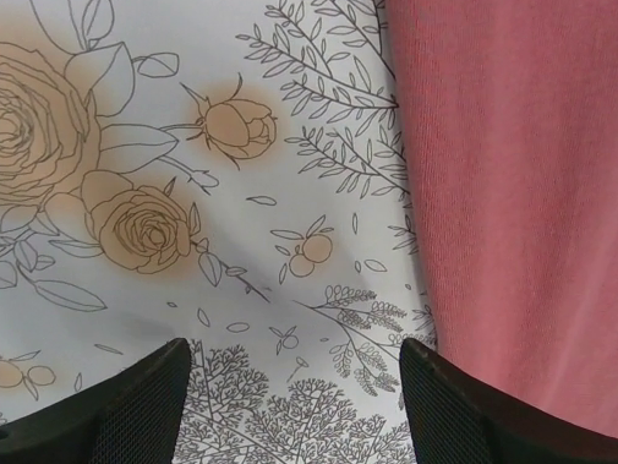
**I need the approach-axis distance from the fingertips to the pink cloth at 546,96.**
About 4.7 centimetres, forward only.

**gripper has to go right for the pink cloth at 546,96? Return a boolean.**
True

